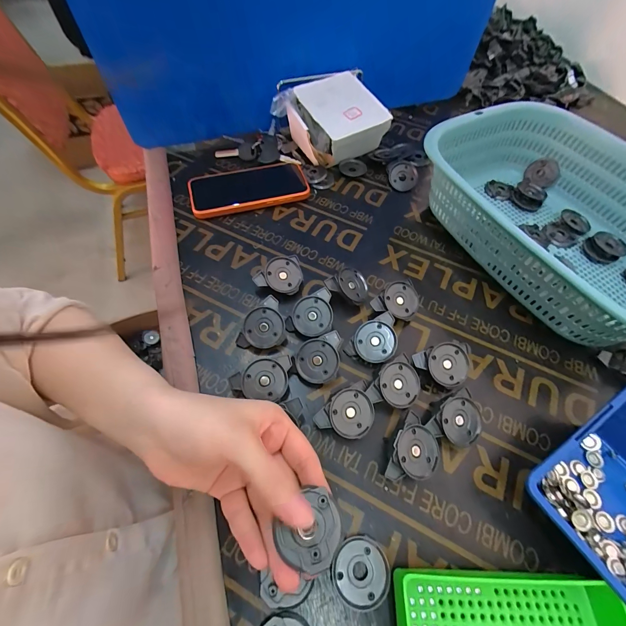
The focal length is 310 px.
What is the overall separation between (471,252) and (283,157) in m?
0.321

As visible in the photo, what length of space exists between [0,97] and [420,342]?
3.630 ft

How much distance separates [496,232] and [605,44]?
2.350 ft

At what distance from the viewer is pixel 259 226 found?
42.2cm

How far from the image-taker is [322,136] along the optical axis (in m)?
0.429

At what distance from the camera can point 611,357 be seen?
32.9 cm

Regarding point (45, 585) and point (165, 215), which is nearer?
point (45, 585)

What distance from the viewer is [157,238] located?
391 millimetres

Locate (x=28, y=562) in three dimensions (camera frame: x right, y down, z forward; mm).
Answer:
(-176, 154, 190)

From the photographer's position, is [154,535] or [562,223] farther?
[562,223]

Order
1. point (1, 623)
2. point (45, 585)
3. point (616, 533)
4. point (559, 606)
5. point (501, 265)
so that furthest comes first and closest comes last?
point (501, 265), point (616, 533), point (559, 606), point (45, 585), point (1, 623)

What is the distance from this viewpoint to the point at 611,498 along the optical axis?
10.51 inches

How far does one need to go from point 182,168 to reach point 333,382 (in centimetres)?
41.3

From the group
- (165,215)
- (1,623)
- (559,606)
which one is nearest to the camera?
(1,623)

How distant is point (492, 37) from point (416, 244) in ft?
1.764

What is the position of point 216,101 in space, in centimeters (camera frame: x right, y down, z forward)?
(-12.5, -27.3, 39.7)

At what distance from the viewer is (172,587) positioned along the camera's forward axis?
29.9cm

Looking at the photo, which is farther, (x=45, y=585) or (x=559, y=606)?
(x=559, y=606)

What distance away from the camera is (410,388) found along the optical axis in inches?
11.65

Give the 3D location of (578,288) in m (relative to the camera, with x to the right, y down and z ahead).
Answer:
(0.243, -0.022, 0.281)

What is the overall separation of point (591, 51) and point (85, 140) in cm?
201.3

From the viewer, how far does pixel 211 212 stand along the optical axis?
0.420 m

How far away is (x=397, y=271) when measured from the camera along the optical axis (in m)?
0.389
